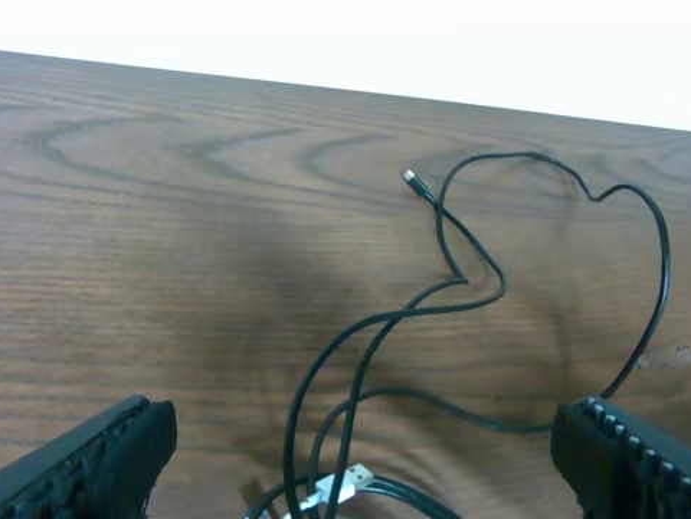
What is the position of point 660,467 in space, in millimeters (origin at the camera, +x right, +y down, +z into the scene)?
(45, 30, 65)

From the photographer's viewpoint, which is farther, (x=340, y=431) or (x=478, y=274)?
(x=478, y=274)

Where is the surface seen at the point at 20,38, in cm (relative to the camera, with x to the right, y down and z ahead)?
(-26.7, -18.2, 39.4)

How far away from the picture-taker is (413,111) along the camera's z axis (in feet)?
1.590

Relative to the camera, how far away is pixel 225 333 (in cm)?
31.1

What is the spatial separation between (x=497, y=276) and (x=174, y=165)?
279mm

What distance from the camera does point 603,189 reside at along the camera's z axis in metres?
0.492

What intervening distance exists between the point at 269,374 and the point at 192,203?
14.5 cm

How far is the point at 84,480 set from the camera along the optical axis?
0.068m

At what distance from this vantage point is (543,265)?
1.345ft

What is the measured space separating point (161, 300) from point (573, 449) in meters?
0.281

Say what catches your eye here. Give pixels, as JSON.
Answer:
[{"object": "black cables", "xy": [454, 257]}]

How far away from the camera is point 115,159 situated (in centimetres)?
36.6

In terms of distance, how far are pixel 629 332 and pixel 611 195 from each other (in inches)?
6.69

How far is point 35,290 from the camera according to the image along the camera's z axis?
0.298 meters

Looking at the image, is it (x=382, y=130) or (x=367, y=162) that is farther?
(x=382, y=130)

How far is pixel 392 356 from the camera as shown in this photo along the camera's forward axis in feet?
1.079

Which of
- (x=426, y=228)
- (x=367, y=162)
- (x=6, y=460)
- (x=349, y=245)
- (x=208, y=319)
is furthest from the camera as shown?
(x=367, y=162)
